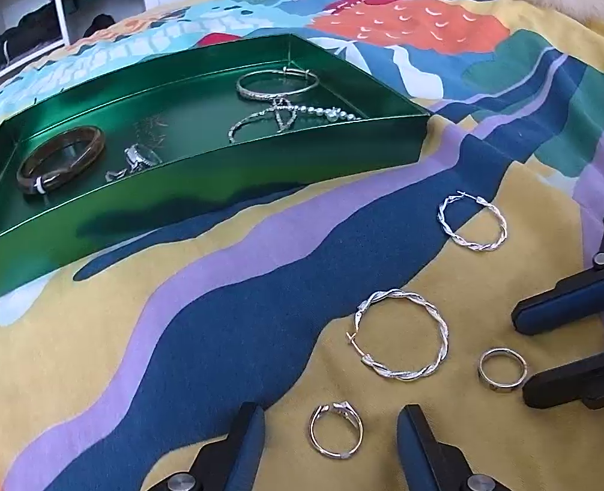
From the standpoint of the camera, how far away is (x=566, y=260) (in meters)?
0.152

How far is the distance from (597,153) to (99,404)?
1.126 feet

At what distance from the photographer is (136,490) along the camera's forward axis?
92 mm

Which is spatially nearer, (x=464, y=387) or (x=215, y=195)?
(x=464, y=387)

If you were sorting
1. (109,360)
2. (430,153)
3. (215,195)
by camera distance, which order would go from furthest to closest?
(430,153), (215,195), (109,360)

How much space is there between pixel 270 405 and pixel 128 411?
0.052 meters

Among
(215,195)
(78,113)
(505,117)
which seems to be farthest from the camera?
(78,113)

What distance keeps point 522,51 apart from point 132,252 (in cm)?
38.5

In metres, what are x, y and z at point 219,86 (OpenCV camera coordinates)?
(-0.075, -0.145, 0.307)

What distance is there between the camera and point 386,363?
0.416ft

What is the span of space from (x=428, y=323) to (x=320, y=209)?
7.7 centimetres

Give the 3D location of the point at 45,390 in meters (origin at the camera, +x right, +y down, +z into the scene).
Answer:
(-0.107, 0.053, 0.116)

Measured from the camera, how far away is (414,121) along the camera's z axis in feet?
0.648

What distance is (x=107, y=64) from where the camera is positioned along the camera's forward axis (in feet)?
1.332

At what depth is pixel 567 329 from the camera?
12.8 cm

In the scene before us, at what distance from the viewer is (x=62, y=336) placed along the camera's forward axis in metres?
0.133

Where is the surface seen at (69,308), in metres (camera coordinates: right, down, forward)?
(-0.106, 0.023, 0.142)

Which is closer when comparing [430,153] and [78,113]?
[430,153]

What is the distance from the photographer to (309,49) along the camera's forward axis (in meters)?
0.312

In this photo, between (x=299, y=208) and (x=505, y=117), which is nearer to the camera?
(x=299, y=208)

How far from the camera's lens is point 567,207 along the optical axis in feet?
0.545

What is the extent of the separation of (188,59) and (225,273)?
26.9 centimetres

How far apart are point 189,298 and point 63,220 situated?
7.9cm
